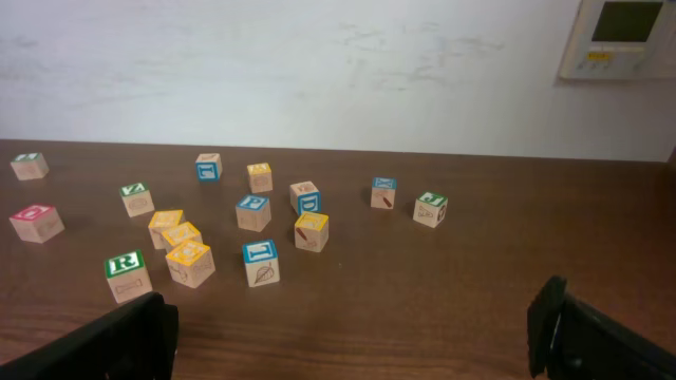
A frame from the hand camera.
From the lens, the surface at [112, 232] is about 40.4 cm away.
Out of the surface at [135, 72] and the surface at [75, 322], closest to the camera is the surface at [75, 322].
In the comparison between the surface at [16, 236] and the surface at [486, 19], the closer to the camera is the surface at [16, 236].
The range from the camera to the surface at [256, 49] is 55.1 cm.
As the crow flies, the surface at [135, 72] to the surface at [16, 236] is 31.6 cm.
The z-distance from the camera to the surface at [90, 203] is 46.1 cm.
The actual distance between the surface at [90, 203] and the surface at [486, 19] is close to 62.8 cm.
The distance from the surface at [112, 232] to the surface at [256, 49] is 34.3 cm.
